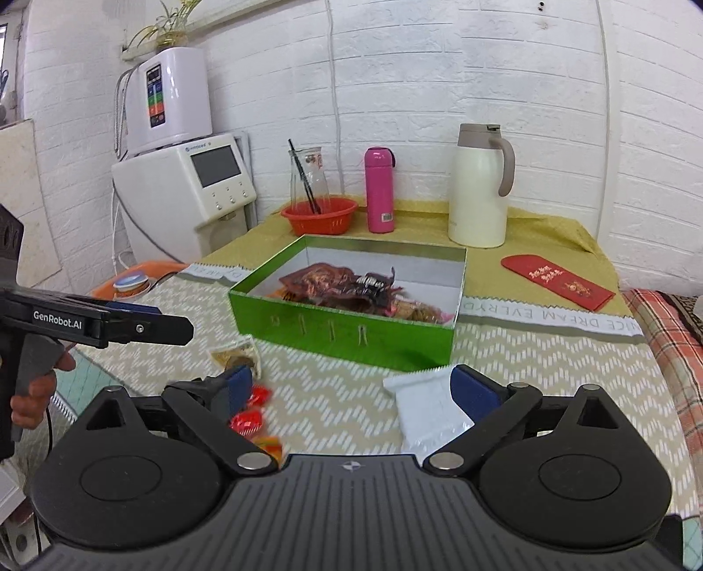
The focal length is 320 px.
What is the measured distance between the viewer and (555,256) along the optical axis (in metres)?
0.594

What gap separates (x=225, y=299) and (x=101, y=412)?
0.494 m

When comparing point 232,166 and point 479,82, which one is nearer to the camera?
point 479,82

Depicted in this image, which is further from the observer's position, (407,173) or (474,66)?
(407,173)

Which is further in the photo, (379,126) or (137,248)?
(137,248)

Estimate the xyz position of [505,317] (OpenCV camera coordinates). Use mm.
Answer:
(215, 44, 425)

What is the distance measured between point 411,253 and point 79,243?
1092 millimetres

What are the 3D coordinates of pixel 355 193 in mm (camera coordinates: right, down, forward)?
(9, -247, 850)

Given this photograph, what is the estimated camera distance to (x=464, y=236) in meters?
0.671

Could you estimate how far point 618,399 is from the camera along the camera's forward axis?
10.13 inches

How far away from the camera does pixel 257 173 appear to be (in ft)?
3.059

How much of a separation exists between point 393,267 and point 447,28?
1.924 feet

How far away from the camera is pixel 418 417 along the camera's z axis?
267 mm

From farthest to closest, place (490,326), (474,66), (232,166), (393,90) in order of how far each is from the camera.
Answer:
(232,166)
(393,90)
(474,66)
(490,326)

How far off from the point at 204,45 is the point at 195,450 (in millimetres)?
1183

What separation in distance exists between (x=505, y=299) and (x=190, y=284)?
572 mm

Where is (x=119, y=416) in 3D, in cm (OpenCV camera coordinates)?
(-6.0, 3.4, 6.4)

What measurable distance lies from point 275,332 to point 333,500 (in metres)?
0.368

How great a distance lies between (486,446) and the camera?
0.061m

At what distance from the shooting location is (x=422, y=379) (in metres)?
0.310

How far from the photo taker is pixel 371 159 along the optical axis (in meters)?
0.704

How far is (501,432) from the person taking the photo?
66mm

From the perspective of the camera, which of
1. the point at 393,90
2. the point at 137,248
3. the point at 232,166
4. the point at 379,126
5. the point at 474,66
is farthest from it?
the point at 137,248
